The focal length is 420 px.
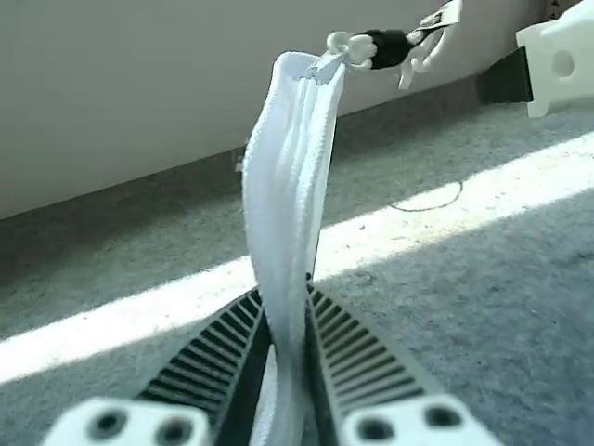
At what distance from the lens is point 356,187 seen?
15.97 inches

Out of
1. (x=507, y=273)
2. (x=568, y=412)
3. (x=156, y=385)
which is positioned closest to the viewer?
(x=156, y=385)

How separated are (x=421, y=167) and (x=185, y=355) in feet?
1.185

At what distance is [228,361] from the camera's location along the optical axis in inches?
3.81

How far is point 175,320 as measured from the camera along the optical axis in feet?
1.061

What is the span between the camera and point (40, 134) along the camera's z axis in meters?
0.456

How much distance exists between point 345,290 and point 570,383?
0.148 m

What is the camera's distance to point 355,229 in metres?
0.363

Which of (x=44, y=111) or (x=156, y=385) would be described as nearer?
(x=156, y=385)

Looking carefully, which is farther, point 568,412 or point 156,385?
point 568,412

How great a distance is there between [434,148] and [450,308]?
19.9 centimetres

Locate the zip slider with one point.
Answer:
[339,47]

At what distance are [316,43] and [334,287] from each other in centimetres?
30.9

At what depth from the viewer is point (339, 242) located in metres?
0.355

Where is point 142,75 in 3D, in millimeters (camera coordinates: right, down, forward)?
(-165, -157, 451)

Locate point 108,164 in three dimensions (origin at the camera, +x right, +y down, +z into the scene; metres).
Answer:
(-0.224, -0.068, 0.501)

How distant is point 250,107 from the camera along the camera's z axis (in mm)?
513

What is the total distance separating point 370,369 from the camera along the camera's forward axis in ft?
0.295
